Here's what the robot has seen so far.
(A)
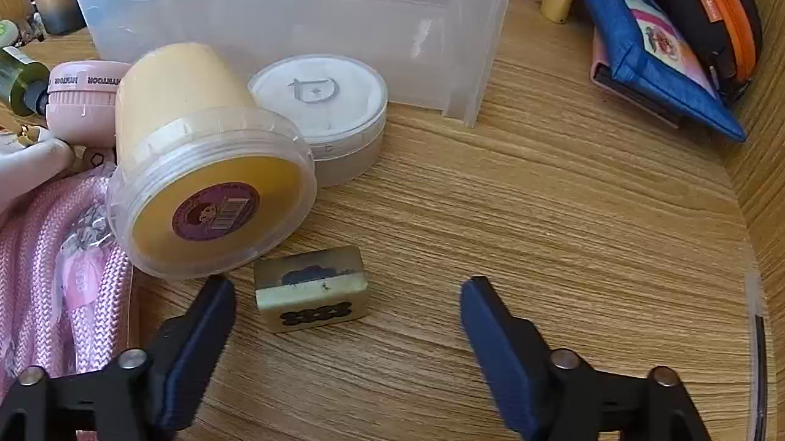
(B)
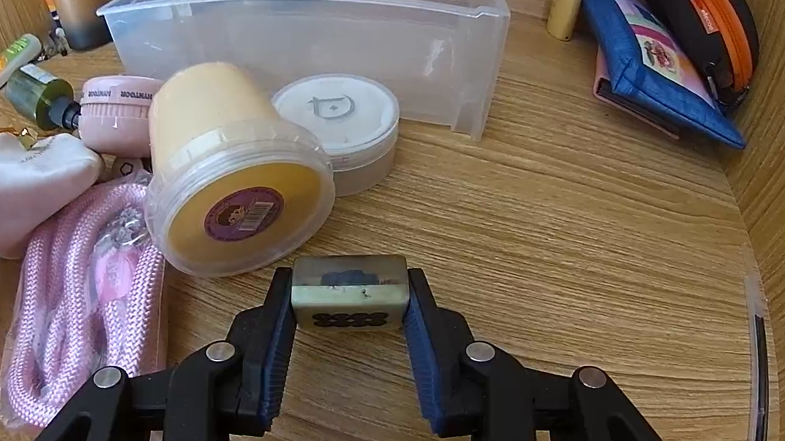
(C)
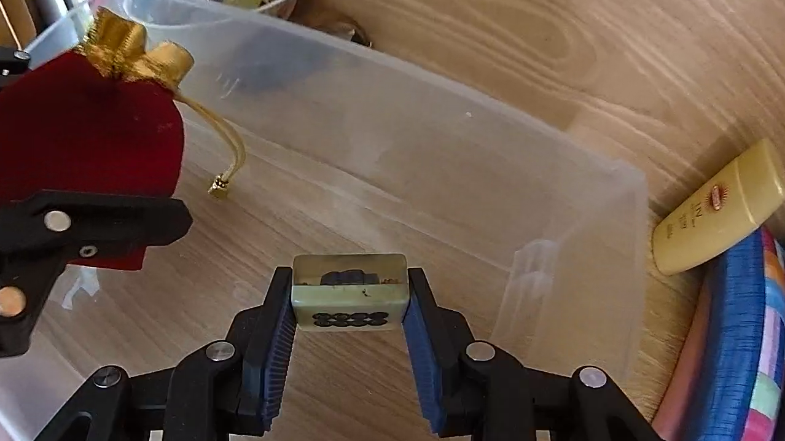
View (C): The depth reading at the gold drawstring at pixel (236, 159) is 0.181 metres.
